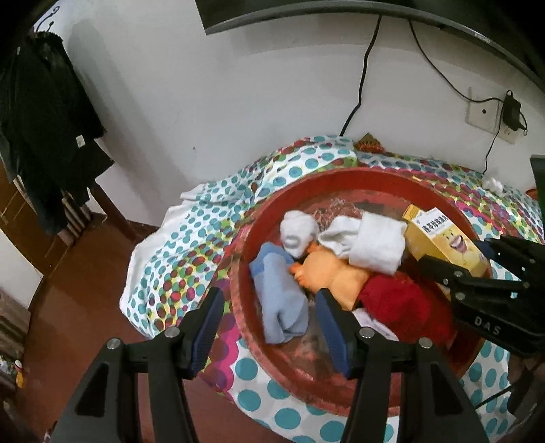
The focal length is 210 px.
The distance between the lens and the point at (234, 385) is 172 mm.
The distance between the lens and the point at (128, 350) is 62 mm.
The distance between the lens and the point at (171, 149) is 641 mm.
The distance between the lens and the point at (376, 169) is 294 mm.
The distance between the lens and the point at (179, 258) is 439 mm.
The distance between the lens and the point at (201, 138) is 567 mm.
